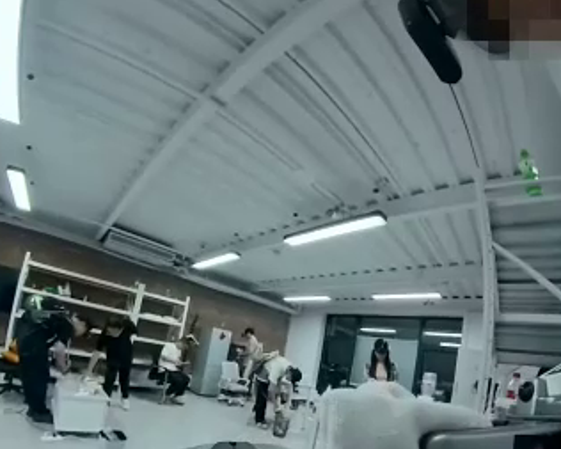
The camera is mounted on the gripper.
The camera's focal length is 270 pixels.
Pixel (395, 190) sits 275.1 cm from the camera.
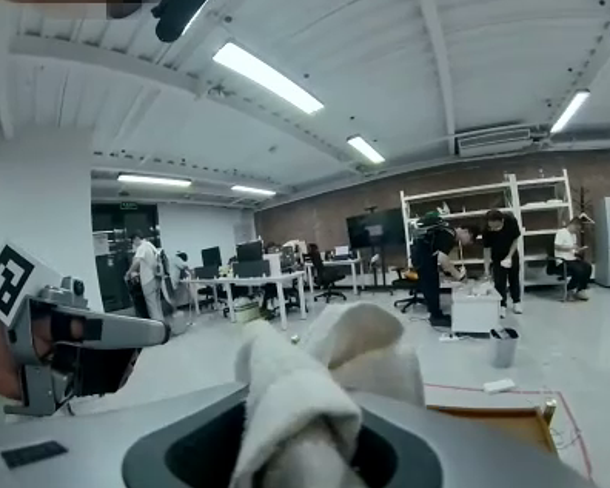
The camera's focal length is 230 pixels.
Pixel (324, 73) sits 219.5 cm from the camera.
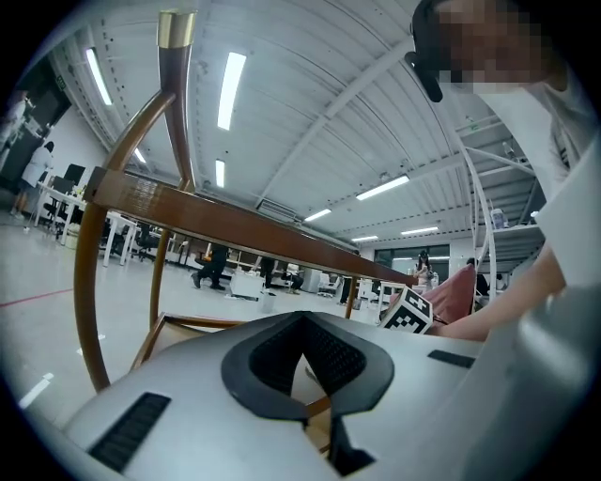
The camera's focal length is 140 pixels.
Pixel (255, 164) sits 307.7 cm from the camera.
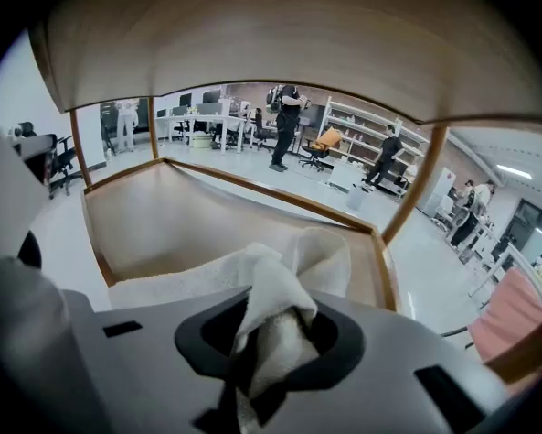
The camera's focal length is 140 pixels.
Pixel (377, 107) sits 280.6 cm from the camera.
